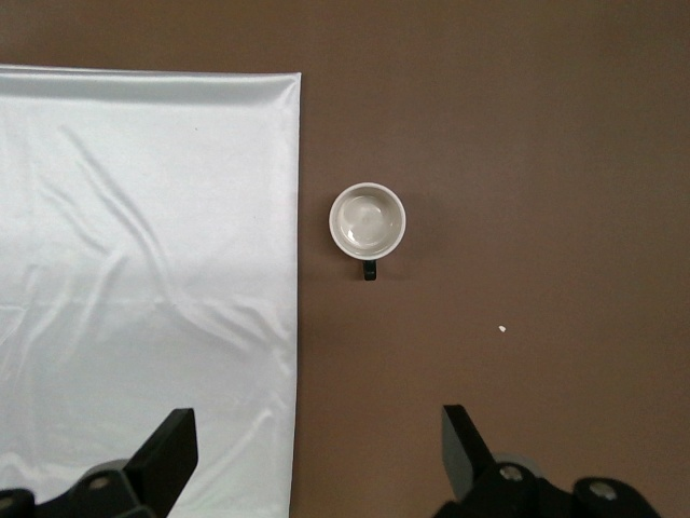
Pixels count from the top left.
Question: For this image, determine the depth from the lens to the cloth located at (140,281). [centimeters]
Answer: 61.8 centimeters

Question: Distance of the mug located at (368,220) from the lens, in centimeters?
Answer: 59.9 centimeters

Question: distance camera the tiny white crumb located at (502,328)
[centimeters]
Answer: 61.2 centimeters

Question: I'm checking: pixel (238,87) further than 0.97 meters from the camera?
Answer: no

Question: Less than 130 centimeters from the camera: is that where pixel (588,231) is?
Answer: yes

